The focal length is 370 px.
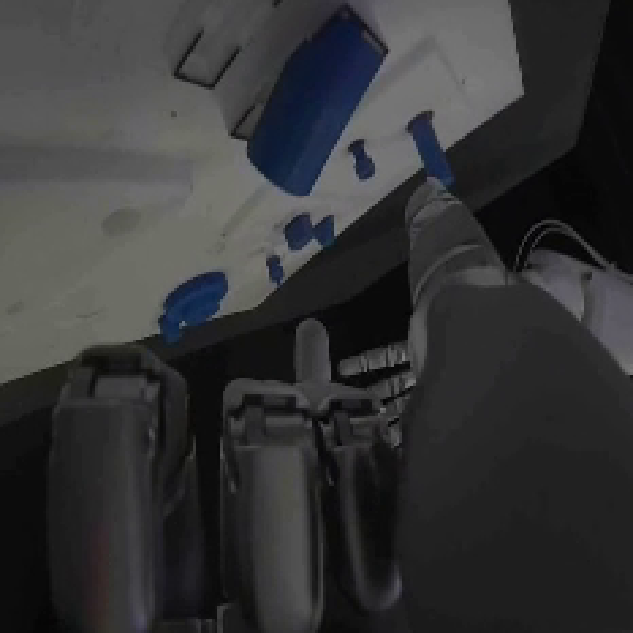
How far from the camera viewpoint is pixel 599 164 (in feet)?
2.982

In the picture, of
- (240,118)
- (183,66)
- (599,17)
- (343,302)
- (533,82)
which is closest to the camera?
(183,66)

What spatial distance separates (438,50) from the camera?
0.187 metres

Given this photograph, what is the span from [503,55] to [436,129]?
0.073 m

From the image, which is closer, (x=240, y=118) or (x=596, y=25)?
(x=240, y=118)

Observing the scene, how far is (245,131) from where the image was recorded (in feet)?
0.512

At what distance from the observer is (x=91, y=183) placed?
0.468ft

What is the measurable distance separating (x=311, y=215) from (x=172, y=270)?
0.118m

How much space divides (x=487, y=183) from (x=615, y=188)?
80.9 centimetres

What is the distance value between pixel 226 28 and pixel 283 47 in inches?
0.98

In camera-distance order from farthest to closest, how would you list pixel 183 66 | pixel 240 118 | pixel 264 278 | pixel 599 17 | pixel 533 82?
pixel 264 278, pixel 533 82, pixel 599 17, pixel 240 118, pixel 183 66

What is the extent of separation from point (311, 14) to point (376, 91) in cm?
8.4

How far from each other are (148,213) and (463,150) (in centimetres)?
30.9

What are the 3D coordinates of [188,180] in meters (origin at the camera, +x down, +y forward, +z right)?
(-0.057, 0.187, -0.068)

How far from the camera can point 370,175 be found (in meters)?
0.234

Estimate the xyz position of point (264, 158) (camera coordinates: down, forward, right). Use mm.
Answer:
(-53, 150, -23)

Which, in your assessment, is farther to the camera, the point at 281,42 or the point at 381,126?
the point at 381,126

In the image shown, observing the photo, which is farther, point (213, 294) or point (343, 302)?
point (343, 302)

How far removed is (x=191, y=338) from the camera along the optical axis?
47.6 centimetres

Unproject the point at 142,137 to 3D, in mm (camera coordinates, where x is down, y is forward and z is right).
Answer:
(-64, 154, -81)

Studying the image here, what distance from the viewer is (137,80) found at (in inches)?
5.01

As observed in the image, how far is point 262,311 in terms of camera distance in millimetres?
539

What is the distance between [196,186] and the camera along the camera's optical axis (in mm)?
208
